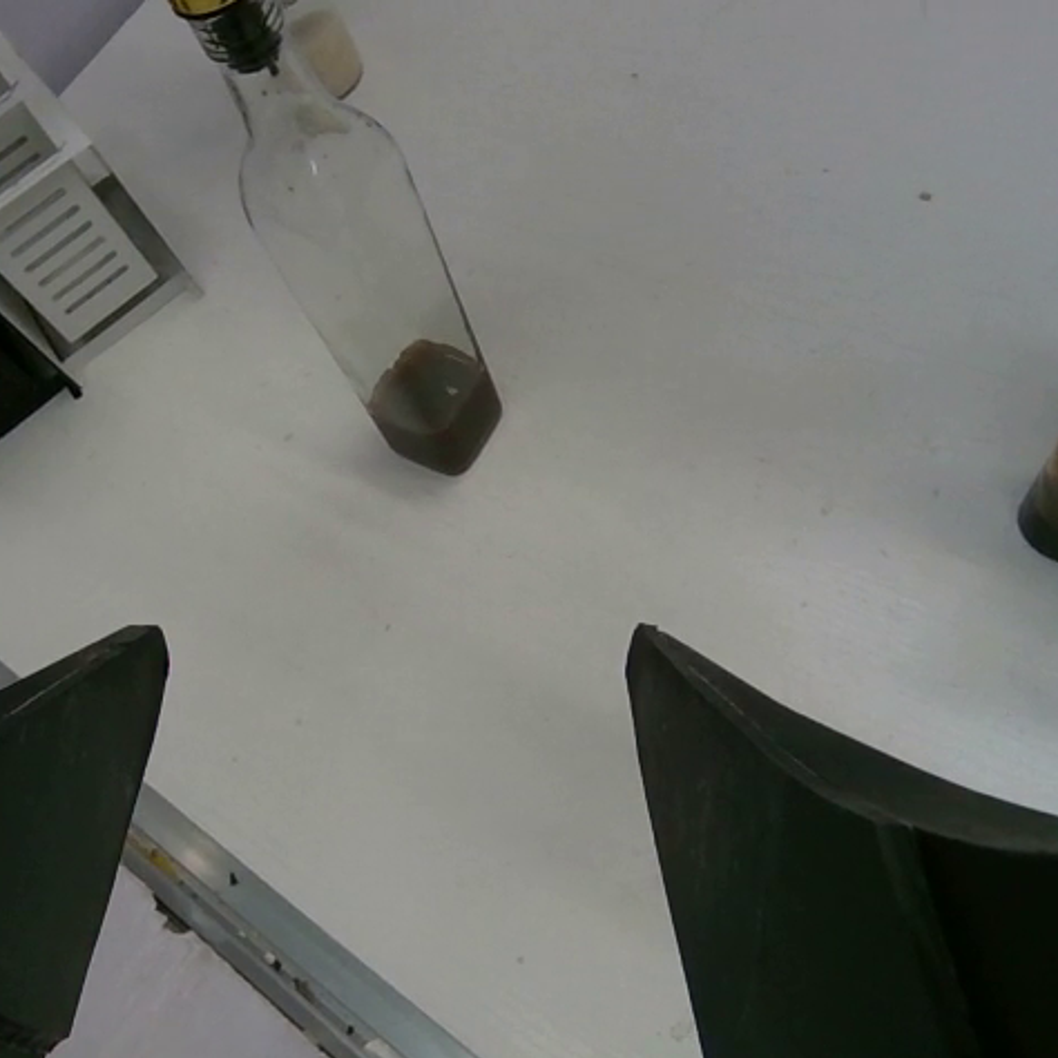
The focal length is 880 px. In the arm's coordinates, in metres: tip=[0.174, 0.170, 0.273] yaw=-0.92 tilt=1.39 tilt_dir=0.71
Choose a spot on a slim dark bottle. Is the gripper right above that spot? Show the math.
Slim dark bottle: pixel (329, 190)
Where the gripper would land: (603, 866)
Gap right in the image ≈ -0.058 m
Gap up in the image ≈ 0.214 m
Image right, in the arm's axes = (cos(yaw), sin(yaw)) = (cos(-0.92), sin(-0.92)) = (0.606, -0.796)
Image up, in the arm's axes = (-sin(yaw), cos(yaw)) = (0.796, 0.606)
Move = gap right × image right + gap up × image up = -0.058 × (0.606, -0.796) + 0.214 × (0.796, 0.606) = (0.135, 0.176) m
New position = tip + move = (0.174, 0.170) + (0.135, 0.176) = (0.309, 0.346) m
Distance to move = √(0.135² + 0.176²) = 0.222 m
Lined up (within 0.02 m)? 0.222 ≥ 0.02, so no
